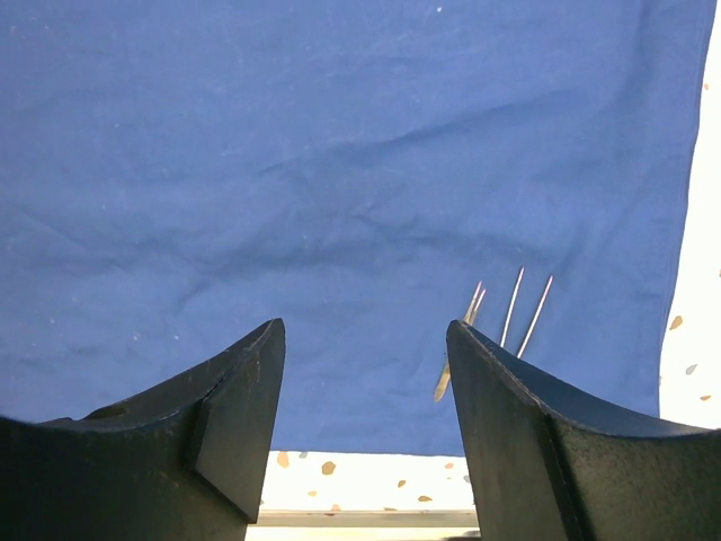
- Can you tell how far the spot at pixel <493, 254> is from the camera?
- about 11.9 in
- Tell me the distance between the camera and the spot at pixel <572, 53>.
- about 10.6 in
- Which of the spot at pixel <684, 337> and the spot at pixel <406, 26> is the camera farther from?
- the spot at pixel <684, 337>
- How far do you reckon the spot at pixel <437, 253> is from the spot at pixel <211, 486>?
- about 9.6 in
- What distance separates the spot at pixel <684, 337> from the spot at pixel <406, 26>?
- about 11.6 in
